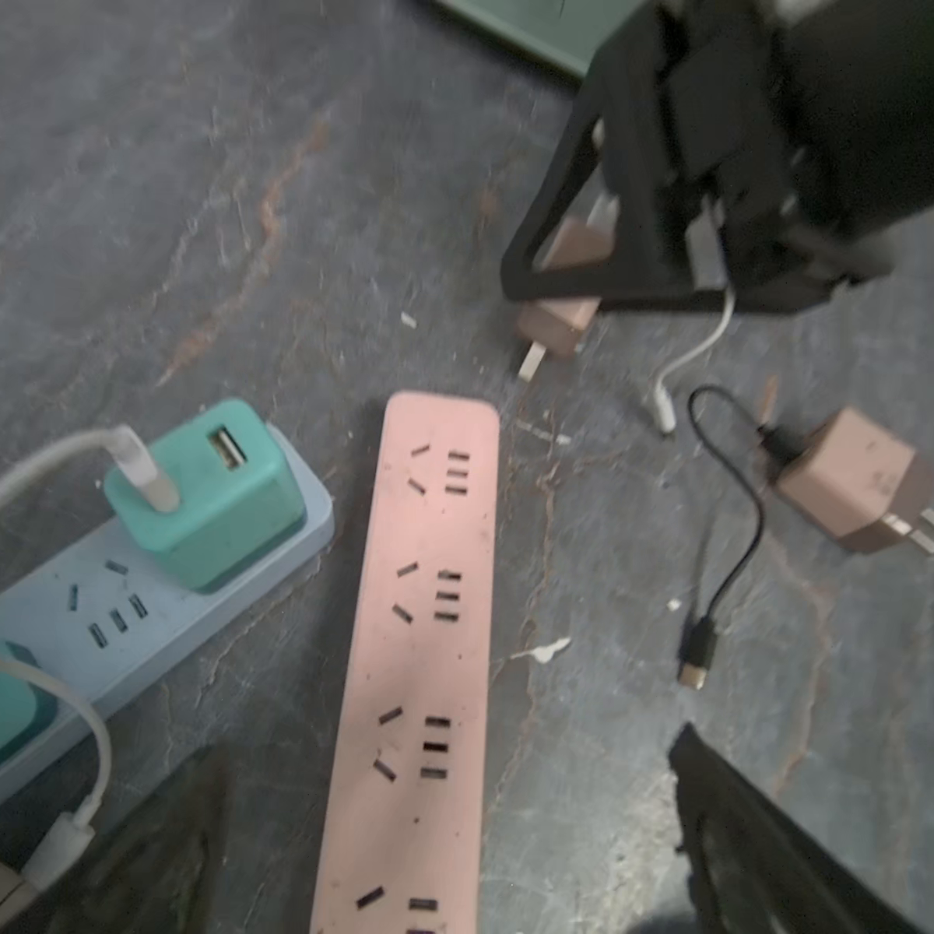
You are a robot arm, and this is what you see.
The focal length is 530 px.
If the image is read out row by row starting from the top, is the teal charger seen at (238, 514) reached before the pink power strip?
A: no B: yes
B
Suppose the arm on whichever side of the frame is closer handles the teal charger. Is that the right-side arm?
A: no B: yes
A
When adding a border on one side to centre the teal charger, which side is left without a border, right or left?
A: right B: left
A
